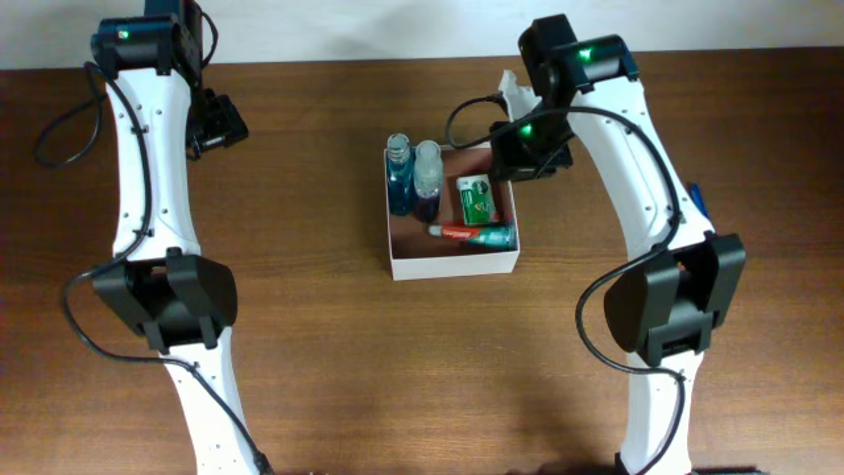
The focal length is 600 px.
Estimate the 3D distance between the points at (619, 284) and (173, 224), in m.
0.409
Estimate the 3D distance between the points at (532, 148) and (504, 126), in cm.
5.2
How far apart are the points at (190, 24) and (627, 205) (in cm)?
50.0
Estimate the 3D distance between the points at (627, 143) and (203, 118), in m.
0.471
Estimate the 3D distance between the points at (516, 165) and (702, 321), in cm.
28.5
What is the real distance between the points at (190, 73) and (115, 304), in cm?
24.0
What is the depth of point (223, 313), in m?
0.585
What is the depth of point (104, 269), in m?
0.522
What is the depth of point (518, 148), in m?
0.744
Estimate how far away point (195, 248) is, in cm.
56.1
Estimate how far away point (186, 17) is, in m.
0.661
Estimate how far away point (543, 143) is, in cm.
71.0
